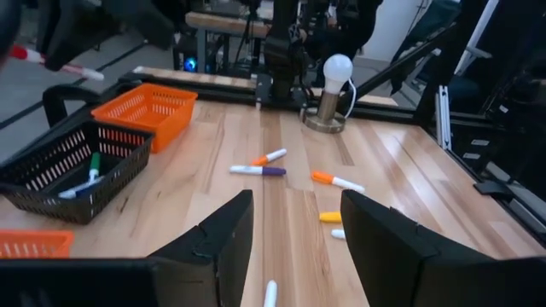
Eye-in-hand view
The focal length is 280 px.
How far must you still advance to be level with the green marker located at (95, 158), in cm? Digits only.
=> 27.8
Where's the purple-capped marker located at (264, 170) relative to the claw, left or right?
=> left
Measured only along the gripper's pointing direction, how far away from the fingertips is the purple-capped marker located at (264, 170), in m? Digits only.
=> 0.304
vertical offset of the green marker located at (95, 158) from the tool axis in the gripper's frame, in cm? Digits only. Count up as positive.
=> -8.4
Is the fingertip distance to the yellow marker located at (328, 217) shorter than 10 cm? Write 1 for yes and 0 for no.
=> 0
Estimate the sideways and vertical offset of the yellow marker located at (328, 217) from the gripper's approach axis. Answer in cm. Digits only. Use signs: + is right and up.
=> [6.1, -14.8]
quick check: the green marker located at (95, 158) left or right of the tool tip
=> left
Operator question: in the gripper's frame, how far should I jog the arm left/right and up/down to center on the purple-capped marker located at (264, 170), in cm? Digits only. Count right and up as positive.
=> [-2.7, -11.5]
